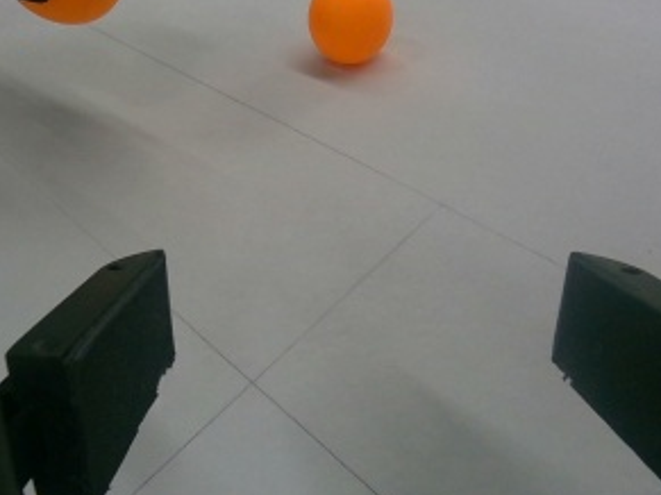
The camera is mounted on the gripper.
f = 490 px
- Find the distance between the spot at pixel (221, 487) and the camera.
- 0.116 meters
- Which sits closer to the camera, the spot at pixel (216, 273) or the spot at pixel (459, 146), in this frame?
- the spot at pixel (216, 273)
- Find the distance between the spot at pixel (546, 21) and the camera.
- 0.275 meters
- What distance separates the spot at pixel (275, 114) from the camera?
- 0.221 meters
